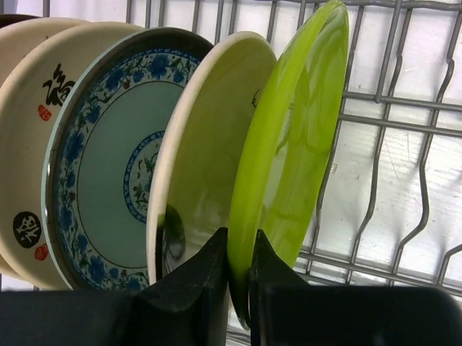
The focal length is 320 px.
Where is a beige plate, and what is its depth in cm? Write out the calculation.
Position in the image: (26, 106)
Endpoints: (9, 264), (78, 26)
Size in the image = √((78 − 9)² + (264 − 26)²) = 248 px
Real size ≈ 10.7 cm
Distance from the camera = focal length × real size ÷ size in the image = 320 × 10.7 ÷ 248 = 13.8 cm
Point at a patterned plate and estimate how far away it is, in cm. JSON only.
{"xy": [108, 130], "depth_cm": 14.1}
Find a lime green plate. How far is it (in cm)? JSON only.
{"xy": [284, 159], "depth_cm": 18.0}
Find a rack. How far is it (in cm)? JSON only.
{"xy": [443, 135], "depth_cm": 19.8}
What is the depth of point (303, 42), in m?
0.110
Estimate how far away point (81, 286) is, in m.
0.141
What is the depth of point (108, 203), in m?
0.158
